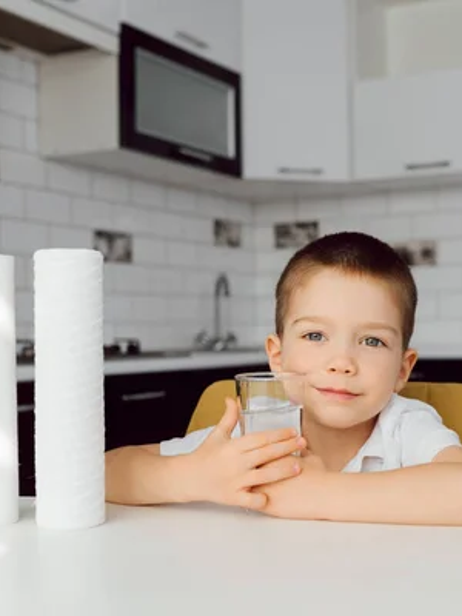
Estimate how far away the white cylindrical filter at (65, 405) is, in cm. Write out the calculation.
Endpoints: (69, 249), (69, 529)
Physical span ~ 25.5 cm
Span in pixels = 529 - 249 = 280 px
Focal length ~ 920 px
Distance from the camera = focal length * physical span / span in pixels = 920 * 25.5 / 280 = 83.8 cm
